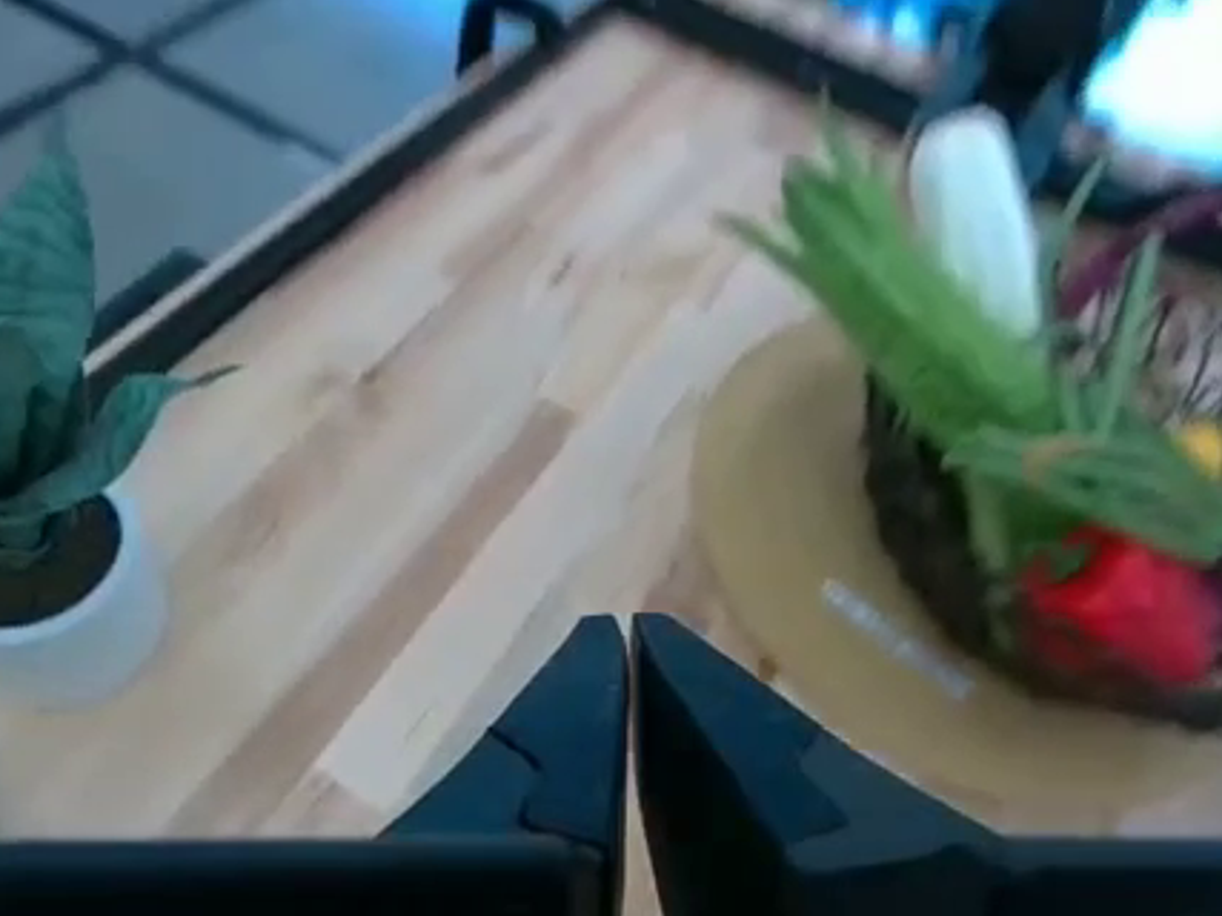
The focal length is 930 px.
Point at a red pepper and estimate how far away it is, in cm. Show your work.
Position in the image: (1131, 614)
Endpoints: (1112, 662), (1129, 540)
Size in the image = √((1129 − 1112)² + (662 − 540)²) = 123 px
Real size ≈ 5.6 cm
Distance from the camera = focal length × real size / size in the image = 930 × 5.6 / 123 = 42.3 cm
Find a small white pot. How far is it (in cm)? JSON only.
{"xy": [55, 662], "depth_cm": 40.8}
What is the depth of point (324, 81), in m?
2.28
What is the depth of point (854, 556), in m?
0.56
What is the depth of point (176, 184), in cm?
200.3
